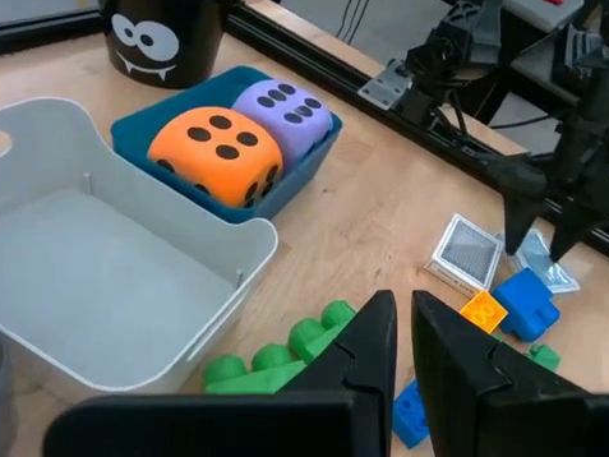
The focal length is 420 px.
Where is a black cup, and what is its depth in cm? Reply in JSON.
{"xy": [161, 29], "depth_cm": 40.4}
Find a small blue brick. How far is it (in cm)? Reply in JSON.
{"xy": [411, 429], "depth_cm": 28.3}
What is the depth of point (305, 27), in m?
0.693
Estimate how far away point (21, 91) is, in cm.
38.1
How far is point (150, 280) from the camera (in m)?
0.301
